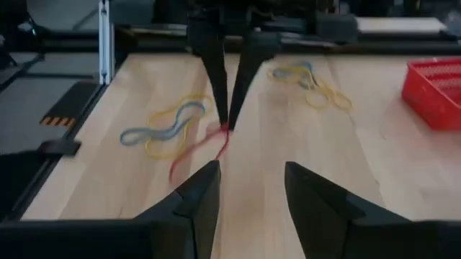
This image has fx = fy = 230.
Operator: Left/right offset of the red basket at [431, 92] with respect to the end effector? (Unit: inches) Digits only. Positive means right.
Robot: +10.8
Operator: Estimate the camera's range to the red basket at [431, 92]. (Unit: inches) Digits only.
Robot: 13.1
